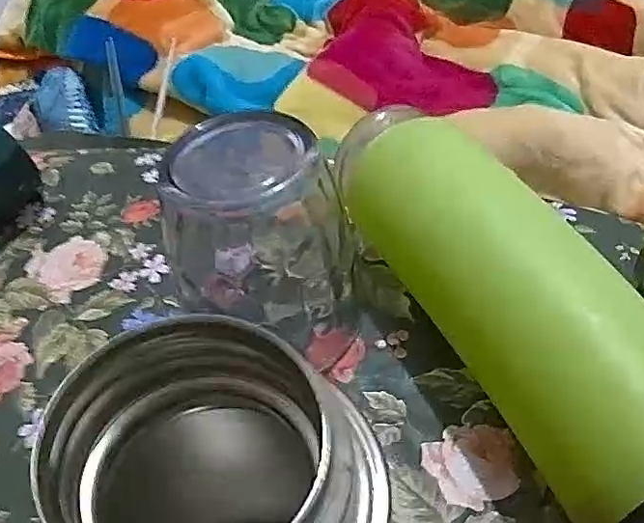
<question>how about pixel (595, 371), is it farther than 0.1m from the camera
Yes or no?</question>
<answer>Yes.</answer>
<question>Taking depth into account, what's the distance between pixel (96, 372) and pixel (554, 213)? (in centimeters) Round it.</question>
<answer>They're about 17cm apart.</answer>
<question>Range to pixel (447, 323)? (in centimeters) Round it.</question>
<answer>Roughly 21cm.</answer>
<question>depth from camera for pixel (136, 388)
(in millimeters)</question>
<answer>Maybe 93mm.</answer>
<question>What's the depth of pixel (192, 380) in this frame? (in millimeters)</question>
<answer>That's 96mm.</answer>
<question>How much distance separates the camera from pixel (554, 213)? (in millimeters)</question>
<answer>Close to 200mm.</answer>
